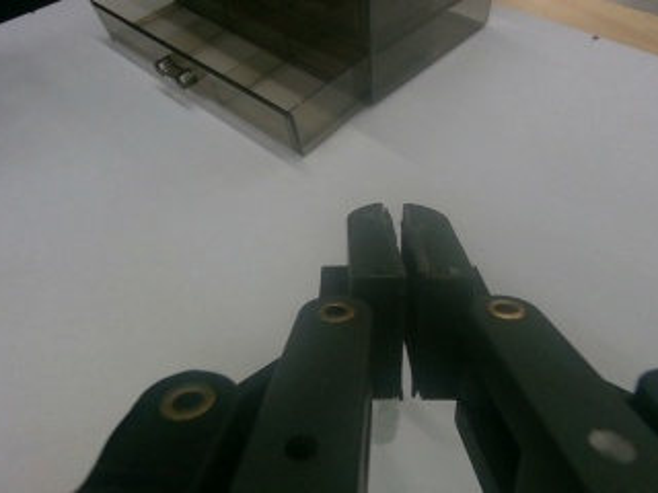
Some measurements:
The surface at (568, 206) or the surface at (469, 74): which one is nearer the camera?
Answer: the surface at (568, 206)
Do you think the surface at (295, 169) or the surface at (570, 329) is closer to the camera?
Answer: the surface at (570, 329)
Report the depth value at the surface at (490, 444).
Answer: approx. 0.067 meters
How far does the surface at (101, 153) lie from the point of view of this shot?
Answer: approx. 0.285 meters
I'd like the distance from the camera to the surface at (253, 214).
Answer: approx. 0.243 meters
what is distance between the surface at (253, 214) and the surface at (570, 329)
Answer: approx. 0.164 meters
